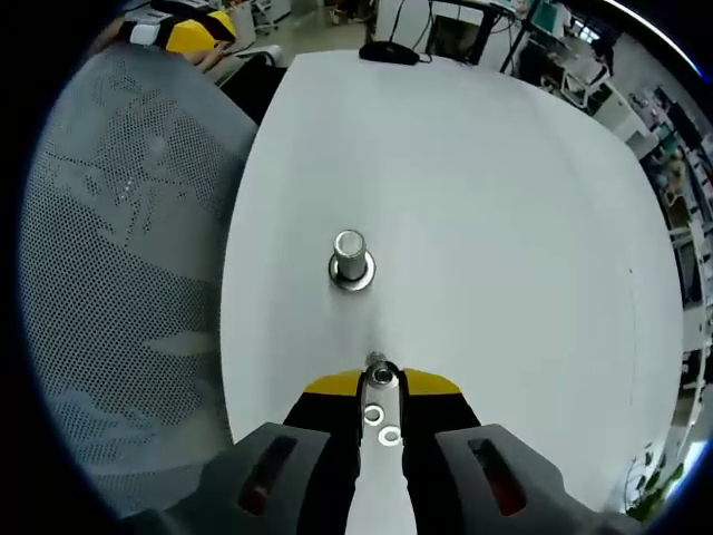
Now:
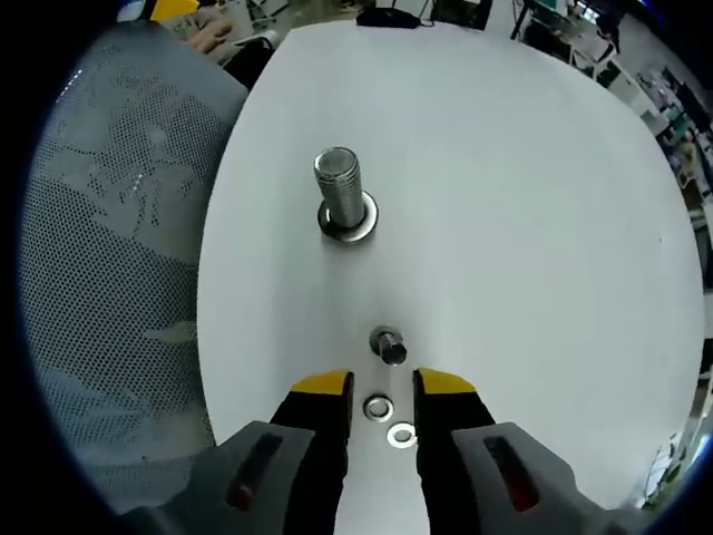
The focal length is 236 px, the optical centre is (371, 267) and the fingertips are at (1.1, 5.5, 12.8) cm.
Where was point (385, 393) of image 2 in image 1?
[376, 401]
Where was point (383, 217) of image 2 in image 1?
[380, 268]
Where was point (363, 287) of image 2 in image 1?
[362, 326]
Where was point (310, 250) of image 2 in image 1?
[319, 294]
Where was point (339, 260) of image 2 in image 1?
[342, 304]
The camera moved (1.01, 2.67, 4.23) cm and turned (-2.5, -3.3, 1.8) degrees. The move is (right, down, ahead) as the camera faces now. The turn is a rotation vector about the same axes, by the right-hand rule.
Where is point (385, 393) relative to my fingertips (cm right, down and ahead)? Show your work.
Match in image 1: (376, 401)
Lens distortion: too large to triangulate
Estimated depth ≈ 13.6 cm
Right of the camera ≈ 0.9 cm
Down from the camera ≈ 8.1 cm
Offset = (right, down, depth) − fingertips = (0.9, 8.1, 13.6) − (1.1, 5.5, 12.8) = (-0.2, 2.6, 0.8) cm
Would the fingertips close on that exact spot? no
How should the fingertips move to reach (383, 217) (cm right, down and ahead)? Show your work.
Match in image 1: (380, 268)
Lens distortion: small
Corrected for the turn = (380, 268) rotated by (2.5, 3.3, -1.8) degrees = (394, 257)
Parallax in y = 257 − 217 = 40 px
Pixels from centre = 257 − 267 = -10 px
Depth = (focal length × move down − pixels from centre × move ahead) / parallax = (236 × 2.67 − (-10) × 4.23) / 40 = (630.12 − (-42.3)) / 40 = 672.42 / 40 = 16.8 cm
Right of the camera = (x − centre x) × depth / focal length = (383 − 371) × 16.8 / 236 = 0.9 cm
Down from the camera = (y − centre y) × depth / focal length = (217 − 267) × 16.8 / 236 = -3.6 cm
Offset = (right, down, depth) − fingertips = (0.9, -3.6, 16.8) − (1.1, 5.5, 12.8) = (-0.2, -9.1, 4.0) cm
Would the fingertips close on that exact spot? no
